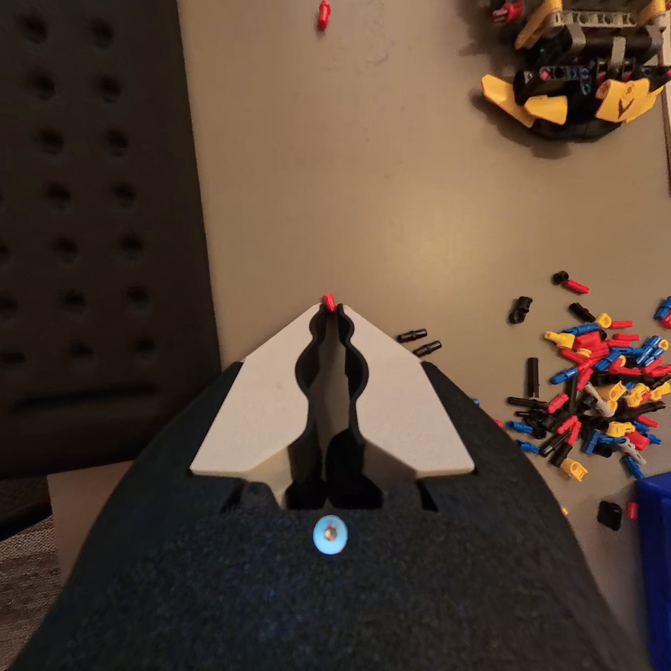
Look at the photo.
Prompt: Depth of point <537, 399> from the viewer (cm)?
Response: ~17.6 centimeters

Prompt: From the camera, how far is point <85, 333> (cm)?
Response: ~11.9 centimeters

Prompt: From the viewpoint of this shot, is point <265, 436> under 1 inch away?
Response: no

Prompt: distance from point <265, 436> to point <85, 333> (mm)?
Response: ~102 millimeters

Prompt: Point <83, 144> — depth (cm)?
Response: ~11.8 centimeters

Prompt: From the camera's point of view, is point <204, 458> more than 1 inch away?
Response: yes

